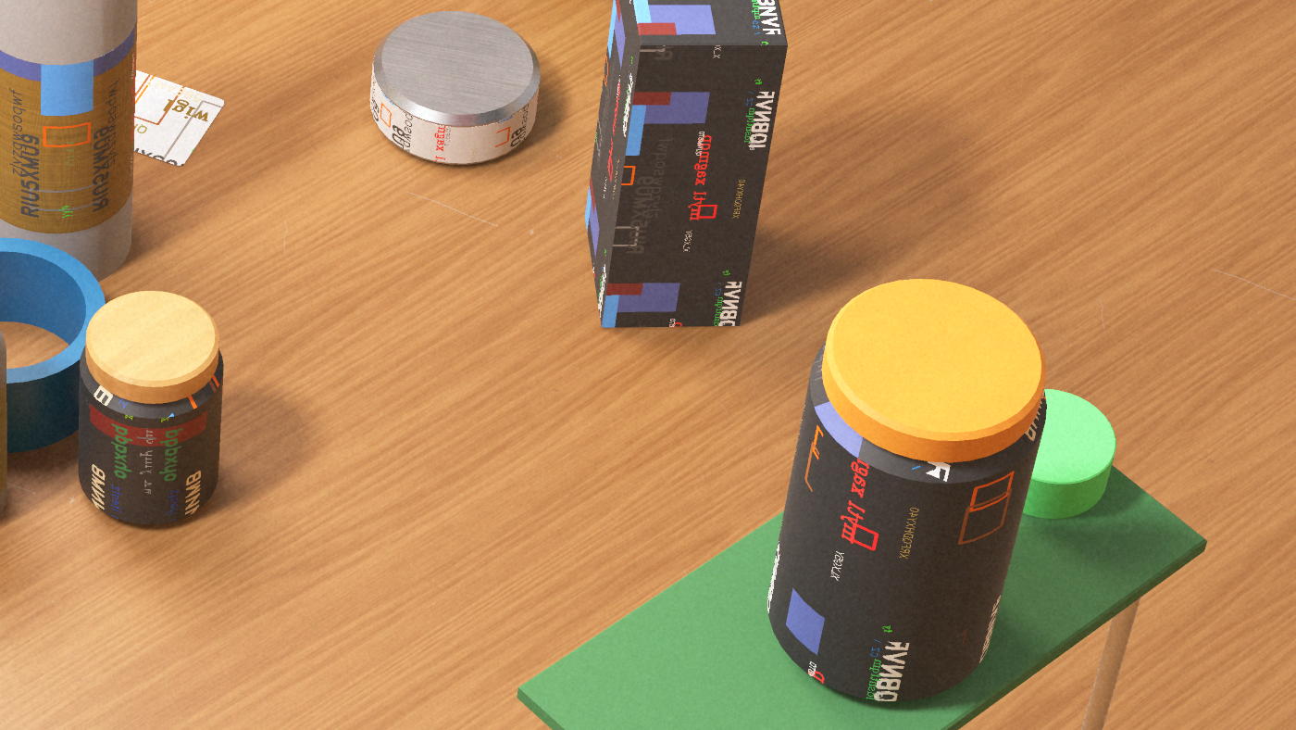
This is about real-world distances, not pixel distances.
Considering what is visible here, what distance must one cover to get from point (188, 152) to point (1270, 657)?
23.46 inches

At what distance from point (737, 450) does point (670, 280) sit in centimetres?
9.2

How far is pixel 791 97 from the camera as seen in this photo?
226.1 cm

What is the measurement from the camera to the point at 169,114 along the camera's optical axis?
2202 mm

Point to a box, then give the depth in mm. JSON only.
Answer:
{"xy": [681, 158], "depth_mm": 2052}

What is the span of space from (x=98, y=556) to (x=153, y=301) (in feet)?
0.400

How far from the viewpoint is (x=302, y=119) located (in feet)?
7.255

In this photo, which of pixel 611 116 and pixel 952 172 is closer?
pixel 611 116

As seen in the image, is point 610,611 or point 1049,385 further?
point 1049,385

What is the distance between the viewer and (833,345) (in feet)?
4.926

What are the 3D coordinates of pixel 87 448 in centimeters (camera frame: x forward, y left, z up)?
(199.1, 25.7, -3.8)

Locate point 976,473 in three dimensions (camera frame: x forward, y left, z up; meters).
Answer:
(1.492, -0.113, -0.037)

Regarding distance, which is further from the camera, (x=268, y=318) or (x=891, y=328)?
(x=268, y=318)

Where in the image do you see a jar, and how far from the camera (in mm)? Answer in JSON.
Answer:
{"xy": [150, 408], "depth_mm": 1955}

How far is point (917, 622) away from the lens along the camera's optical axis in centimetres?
154.3

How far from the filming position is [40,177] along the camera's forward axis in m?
2.054

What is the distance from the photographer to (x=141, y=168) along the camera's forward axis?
2175 mm

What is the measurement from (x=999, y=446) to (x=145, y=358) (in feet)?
1.895

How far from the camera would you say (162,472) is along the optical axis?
78.06 inches
